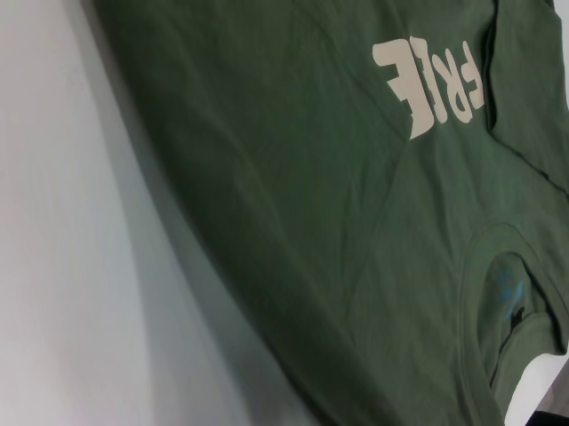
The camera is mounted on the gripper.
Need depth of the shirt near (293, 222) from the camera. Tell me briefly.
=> 21.0 cm, roughly.
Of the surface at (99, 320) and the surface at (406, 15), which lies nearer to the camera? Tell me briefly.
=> Should be the surface at (99, 320).
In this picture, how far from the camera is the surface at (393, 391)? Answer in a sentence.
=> It's 23.9 cm away.
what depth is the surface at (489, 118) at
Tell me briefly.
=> Roughly 39.4 cm from the viewpoint.
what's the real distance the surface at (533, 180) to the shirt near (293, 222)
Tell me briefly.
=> Best guess: 30.3 cm.
